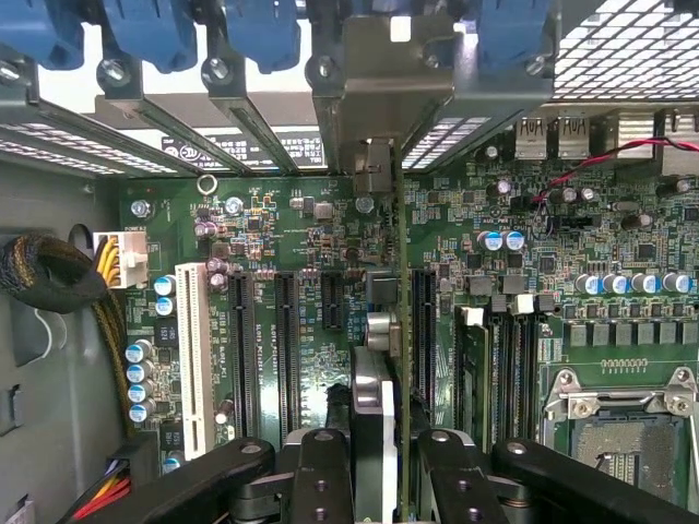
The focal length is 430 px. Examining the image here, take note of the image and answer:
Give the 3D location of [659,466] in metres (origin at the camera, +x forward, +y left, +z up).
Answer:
(0.202, -0.147, -0.095)

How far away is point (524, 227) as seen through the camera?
0.637ft

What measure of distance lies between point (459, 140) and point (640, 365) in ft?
0.502

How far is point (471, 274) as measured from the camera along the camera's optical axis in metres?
0.195

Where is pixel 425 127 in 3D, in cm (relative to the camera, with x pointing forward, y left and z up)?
(10.8, -1.9, 3.5)

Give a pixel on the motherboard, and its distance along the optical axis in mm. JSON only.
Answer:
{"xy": [307, 272], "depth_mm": 194}

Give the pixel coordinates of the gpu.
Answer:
(377, 403)

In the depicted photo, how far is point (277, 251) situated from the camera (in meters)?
0.193

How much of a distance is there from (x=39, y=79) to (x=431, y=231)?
0.149 metres

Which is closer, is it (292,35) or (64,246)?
(292,35)

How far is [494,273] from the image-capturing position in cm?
19.5

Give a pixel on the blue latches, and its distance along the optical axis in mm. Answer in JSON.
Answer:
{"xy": [262, 34], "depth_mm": 72}

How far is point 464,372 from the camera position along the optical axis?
0.634 ft

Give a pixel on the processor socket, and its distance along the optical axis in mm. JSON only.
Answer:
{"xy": [623, 427], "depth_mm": 200}

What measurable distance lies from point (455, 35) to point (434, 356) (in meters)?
0.142

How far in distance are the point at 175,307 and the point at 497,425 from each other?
0.515 ft

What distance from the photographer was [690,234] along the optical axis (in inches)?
7.69

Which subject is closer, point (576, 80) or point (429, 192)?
point (576, 80)

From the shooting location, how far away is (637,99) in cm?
15.5

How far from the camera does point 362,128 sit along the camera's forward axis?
111 millimetres
